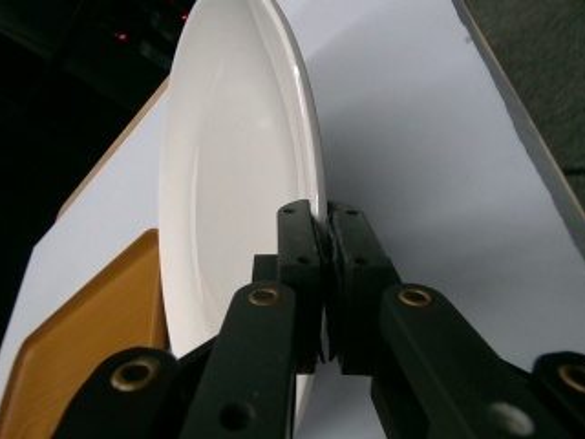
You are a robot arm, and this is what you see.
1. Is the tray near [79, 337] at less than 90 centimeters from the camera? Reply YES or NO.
YES.
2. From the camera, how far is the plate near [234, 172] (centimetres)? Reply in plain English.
Somewhere near 21.1 centimeters.
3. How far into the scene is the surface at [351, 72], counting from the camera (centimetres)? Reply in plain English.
I'd say 21.5 centimeters.
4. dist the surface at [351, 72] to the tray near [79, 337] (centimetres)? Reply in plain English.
Around 34.1 centimeters, point to point.
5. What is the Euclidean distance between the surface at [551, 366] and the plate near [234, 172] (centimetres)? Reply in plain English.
Just about 17.4 centimeters.
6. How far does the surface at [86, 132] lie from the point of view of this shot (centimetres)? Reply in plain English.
The camera is 140.6 centimeters from the surface at [86, 132].
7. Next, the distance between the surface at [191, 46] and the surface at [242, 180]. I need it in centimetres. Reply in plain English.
Around 8.2 centimeters, point to point.
